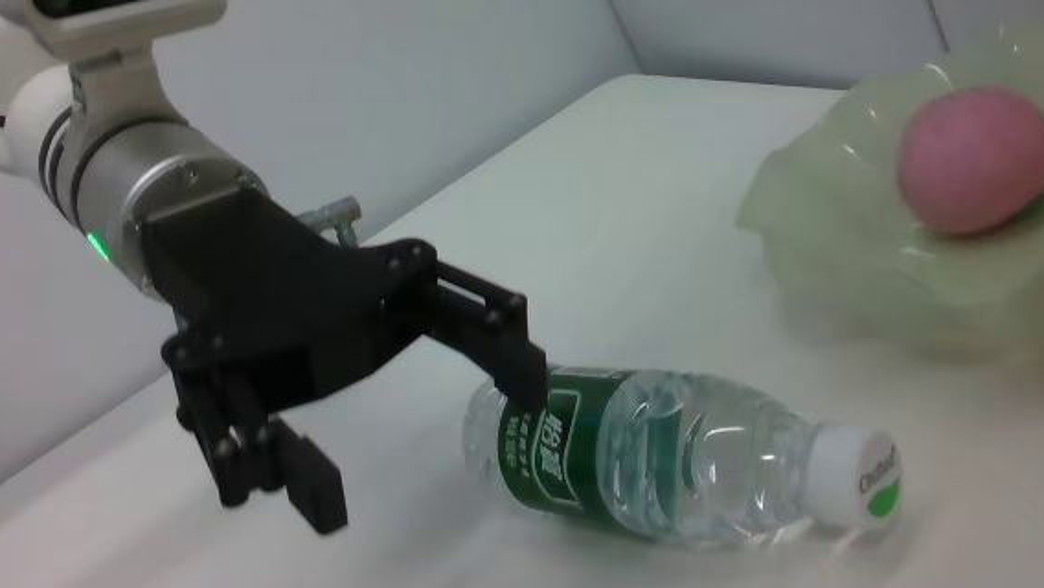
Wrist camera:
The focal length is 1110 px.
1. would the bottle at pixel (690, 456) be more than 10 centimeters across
No.
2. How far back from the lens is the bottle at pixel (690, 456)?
38.4 centimeters.
